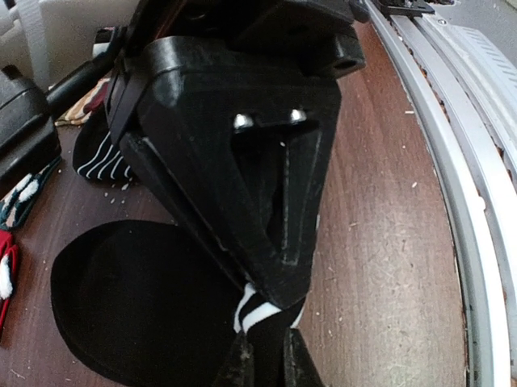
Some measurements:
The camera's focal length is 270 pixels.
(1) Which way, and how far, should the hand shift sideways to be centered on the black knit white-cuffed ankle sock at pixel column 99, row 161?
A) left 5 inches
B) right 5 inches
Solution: A
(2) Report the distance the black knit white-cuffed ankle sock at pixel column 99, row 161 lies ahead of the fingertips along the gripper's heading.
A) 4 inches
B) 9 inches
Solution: A
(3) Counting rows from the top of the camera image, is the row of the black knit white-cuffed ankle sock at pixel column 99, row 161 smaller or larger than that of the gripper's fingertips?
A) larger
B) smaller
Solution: B
